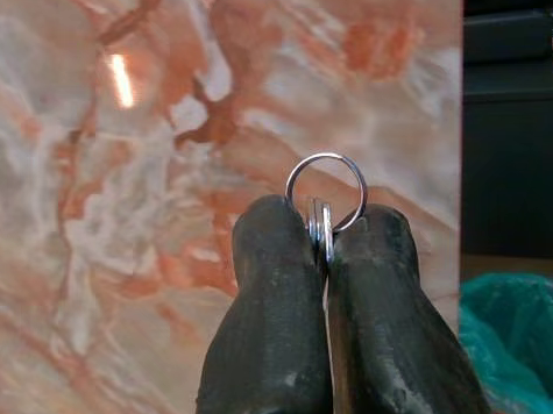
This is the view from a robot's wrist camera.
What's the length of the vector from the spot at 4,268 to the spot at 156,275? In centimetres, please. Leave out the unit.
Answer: 17.2
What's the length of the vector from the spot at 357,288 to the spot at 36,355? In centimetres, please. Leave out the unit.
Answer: 53.0
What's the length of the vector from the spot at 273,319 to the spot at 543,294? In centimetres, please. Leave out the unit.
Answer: 82.8
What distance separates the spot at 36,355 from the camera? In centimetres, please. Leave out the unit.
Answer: 50.1
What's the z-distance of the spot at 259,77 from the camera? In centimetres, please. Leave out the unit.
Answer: 27.5
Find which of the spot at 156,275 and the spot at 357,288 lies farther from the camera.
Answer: spot at 156,275
